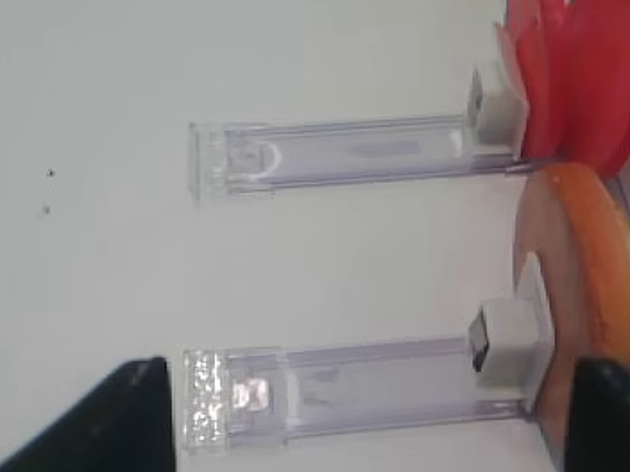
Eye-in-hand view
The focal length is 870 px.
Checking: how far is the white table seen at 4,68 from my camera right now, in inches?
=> 17 in.
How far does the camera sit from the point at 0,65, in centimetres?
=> Close to 43 cm.
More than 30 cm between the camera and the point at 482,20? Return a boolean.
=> True
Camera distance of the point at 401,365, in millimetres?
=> About 338 mm.
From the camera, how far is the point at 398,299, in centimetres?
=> Around 35 cm.
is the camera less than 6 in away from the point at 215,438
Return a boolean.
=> False
